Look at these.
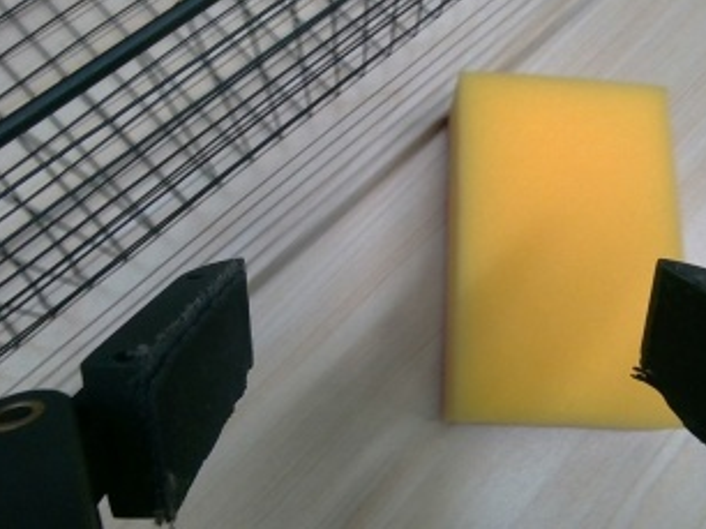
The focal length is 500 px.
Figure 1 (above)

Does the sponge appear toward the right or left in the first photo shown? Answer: right
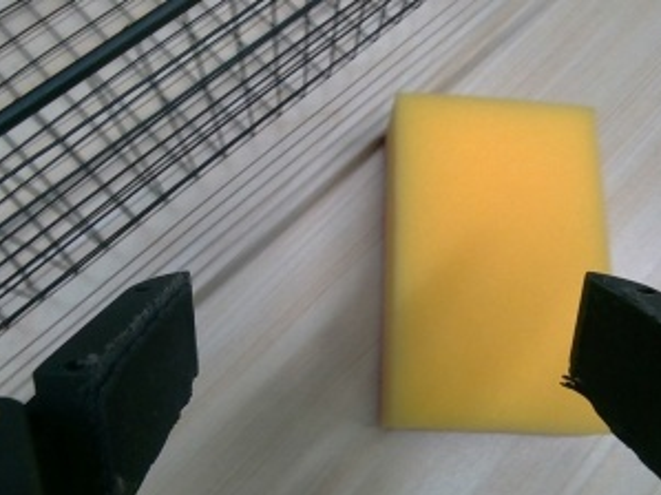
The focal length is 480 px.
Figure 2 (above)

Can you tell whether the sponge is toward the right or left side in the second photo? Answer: right
